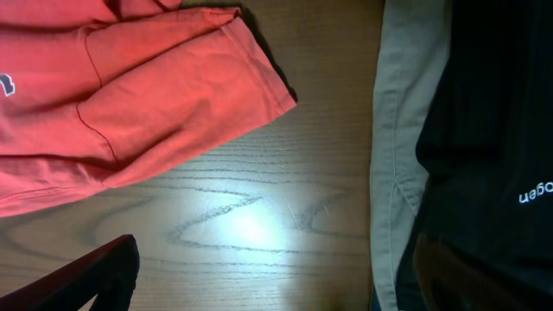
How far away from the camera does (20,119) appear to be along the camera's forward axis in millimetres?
262

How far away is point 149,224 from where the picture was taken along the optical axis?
0.969 ft

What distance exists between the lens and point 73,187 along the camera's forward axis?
272 millimetres

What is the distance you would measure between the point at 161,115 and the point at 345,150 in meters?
0.177

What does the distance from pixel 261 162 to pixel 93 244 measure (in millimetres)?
208

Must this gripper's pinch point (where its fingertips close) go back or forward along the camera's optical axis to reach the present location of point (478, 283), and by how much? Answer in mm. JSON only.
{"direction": "back", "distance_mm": 29}

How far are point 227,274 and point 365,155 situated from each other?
7.72 inches

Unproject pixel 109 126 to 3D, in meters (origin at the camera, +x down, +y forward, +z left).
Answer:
(-0.026, 0.263, 0.155)

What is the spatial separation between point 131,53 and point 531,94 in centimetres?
32.4

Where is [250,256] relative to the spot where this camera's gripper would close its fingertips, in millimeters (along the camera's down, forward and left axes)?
(75, 208, 26)

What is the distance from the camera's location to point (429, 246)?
0.087m

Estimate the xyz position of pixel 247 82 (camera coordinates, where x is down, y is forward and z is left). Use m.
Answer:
(-0.064, 0.252, 0.024)

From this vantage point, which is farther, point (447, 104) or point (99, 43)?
point (99, 43)

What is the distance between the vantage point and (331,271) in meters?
0.305

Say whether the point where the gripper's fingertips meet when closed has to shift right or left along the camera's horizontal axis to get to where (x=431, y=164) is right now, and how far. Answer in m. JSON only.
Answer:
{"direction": "right", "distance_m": 0.127}

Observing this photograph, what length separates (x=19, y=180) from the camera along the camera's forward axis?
272 mm

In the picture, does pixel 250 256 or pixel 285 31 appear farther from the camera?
pixel 250 256

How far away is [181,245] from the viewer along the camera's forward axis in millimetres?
301

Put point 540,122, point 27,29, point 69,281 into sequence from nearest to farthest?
1. point 69,281
2. point 540,122
3. point 27,29

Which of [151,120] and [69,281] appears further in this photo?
[151,120]

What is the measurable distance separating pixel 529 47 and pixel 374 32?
0.109 meters

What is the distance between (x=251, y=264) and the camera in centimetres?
30.6

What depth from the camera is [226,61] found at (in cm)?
24.7

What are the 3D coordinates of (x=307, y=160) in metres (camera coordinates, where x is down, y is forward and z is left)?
(0.006, 0.270, -0.032)

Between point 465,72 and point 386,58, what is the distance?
0.060 m

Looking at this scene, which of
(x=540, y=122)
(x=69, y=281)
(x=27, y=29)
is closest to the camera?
(x=69, y=281)

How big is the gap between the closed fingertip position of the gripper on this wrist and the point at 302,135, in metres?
0.179
